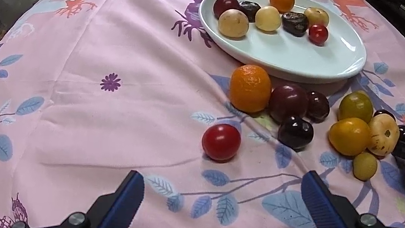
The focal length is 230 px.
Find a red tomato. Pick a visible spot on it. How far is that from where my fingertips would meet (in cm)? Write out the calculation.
Where the fingertips would meet: at (221, 170), depth ≈ 13.1 cm
Red tomato: at (221, 142), depth ≈ 17.9 cm
Forward = object depth − fingertip depth = 17.9 − 13.1 = 4.8 cm
Right of the fingertips ≈ 0.0 cm
Down from the fingertips ≈ -0.9 cm
Straight-line distance = √(forward² + right² + down²) = √(4.8² + 0.0² + (-0.9)²) = 4.9 cm
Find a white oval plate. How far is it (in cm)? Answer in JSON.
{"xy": [296, 61], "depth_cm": 28.6}
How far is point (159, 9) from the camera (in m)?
0.34
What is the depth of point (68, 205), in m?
0.14
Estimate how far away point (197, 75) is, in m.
0.25
